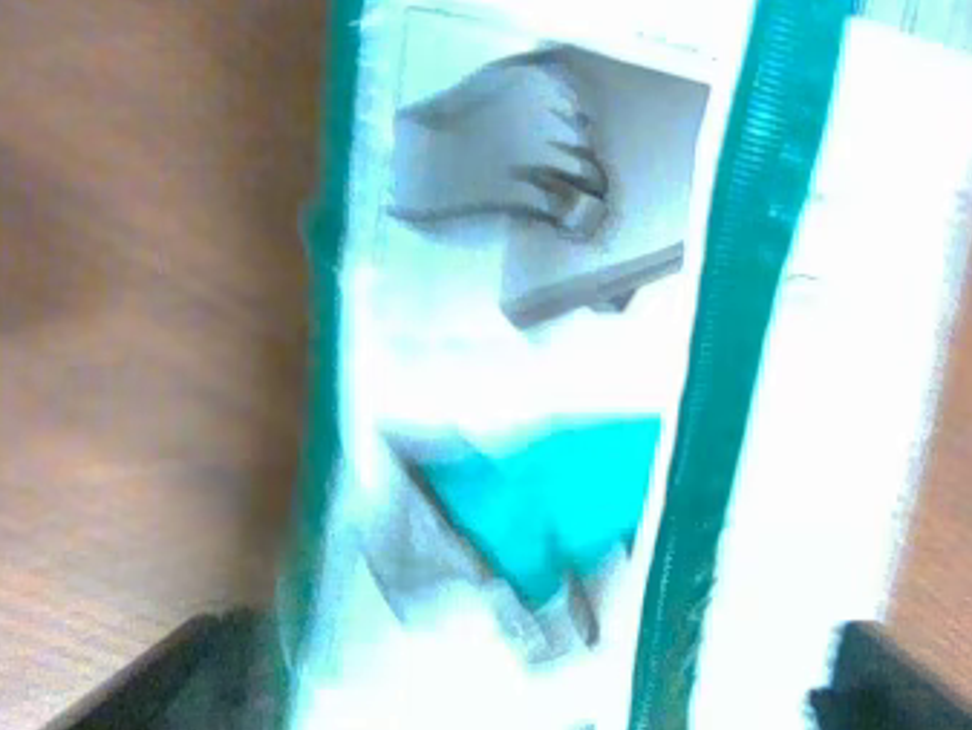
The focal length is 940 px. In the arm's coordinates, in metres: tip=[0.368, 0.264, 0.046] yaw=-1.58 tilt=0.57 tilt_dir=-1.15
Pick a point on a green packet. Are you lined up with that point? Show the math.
Green packet: at (679, 15)
Where the gripper would land: (375, 532)
Gap right in the picture ≈ 0.045 m
Gap up in the picture ≈ 0.070 m
Picture right, in the arm's axes = (cos(yaw), sin(yaw)) = (cos(-1.58), sin(-1.58)) = (-0.009, -1.000)
Picture up, in the arm's axes = (-sin(yaw), cos(yaw)) = (1.000, -0.009)
Move = gap right × picture right + gap up × picture up = 0.045 × (-0.009, -1.000) + 0.070 × (1.000, -0.009) = (0.070, -0.046) m
Target = tip + move = (0.368, 0.264) + (0.070, -0.046) = (0.438, 0.218) m
Distance to move = √(0.070² + (-0.046)²) = 0.084 m
Lined up (within 0.02 m)? 0.084 ≥ 0.02, so no
